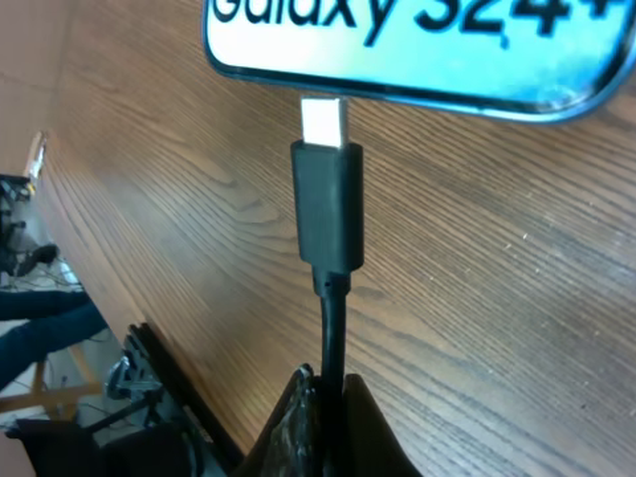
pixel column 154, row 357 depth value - 45 centimetres
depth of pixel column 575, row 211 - 22 centimetres
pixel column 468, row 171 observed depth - 25 centimetres
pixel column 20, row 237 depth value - 308 centimetres
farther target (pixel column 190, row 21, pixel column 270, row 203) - pixel column 190, row 21
